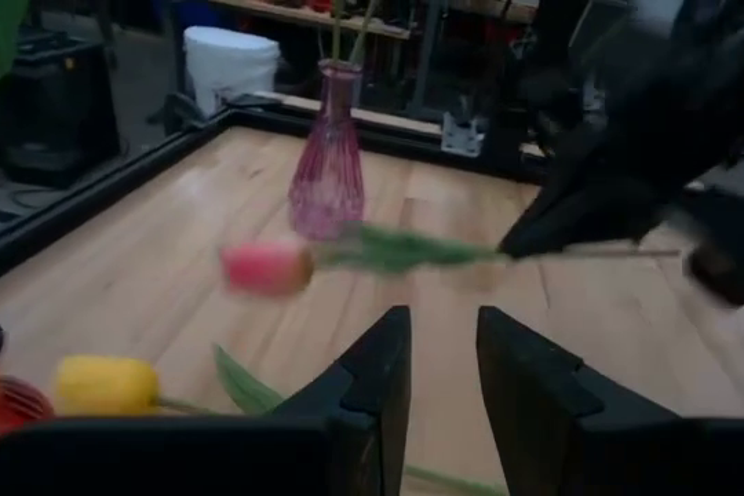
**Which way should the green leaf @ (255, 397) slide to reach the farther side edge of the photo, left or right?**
right

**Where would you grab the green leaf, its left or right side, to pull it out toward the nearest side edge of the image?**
left

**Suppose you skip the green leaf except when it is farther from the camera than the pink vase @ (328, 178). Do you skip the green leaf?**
yes

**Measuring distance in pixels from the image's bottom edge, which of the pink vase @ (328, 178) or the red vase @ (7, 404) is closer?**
the red vase

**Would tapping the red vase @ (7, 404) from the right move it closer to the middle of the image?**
no

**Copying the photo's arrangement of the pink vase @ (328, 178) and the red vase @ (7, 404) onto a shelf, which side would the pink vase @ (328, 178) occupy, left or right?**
right

